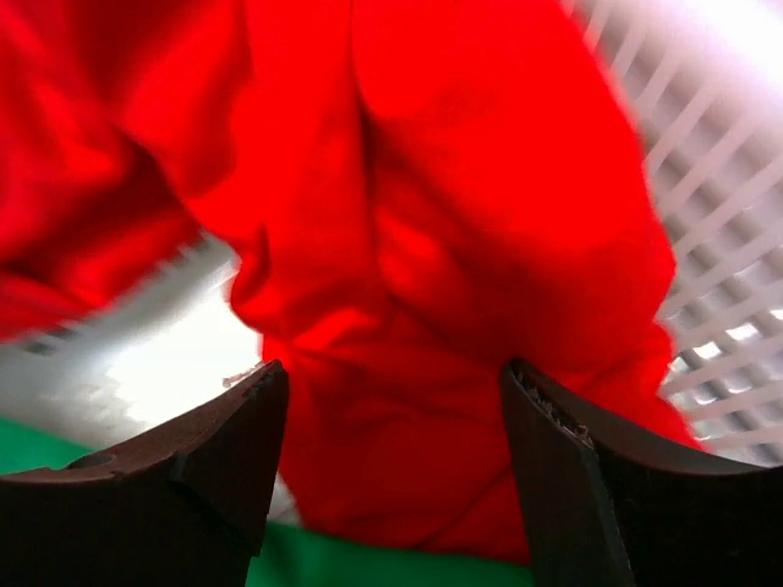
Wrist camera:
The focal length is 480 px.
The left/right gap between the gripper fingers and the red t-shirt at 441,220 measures 0.4 inches right.
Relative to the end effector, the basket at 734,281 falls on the right.
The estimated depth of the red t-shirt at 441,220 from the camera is 4.1 inches.
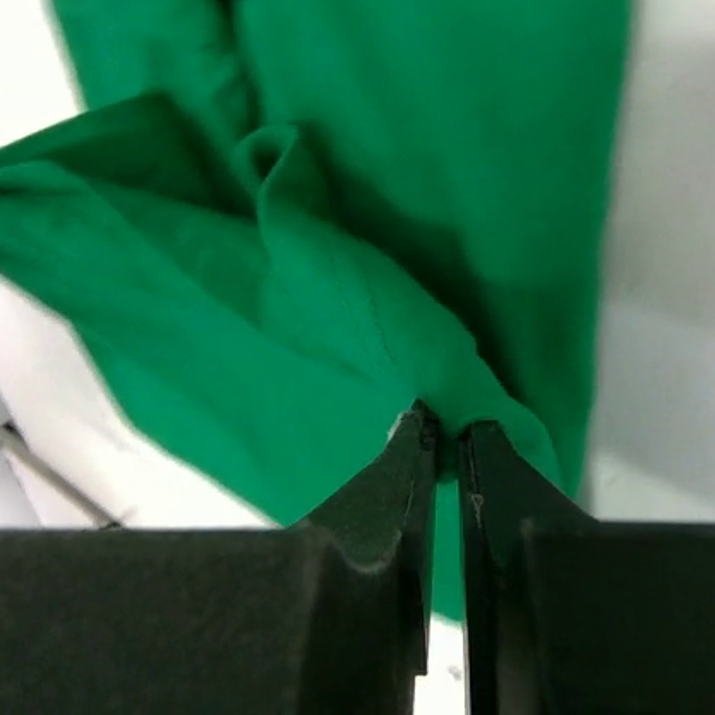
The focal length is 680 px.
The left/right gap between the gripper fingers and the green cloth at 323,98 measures 1.2 inches left.
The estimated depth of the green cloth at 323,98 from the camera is 6.7 inches.
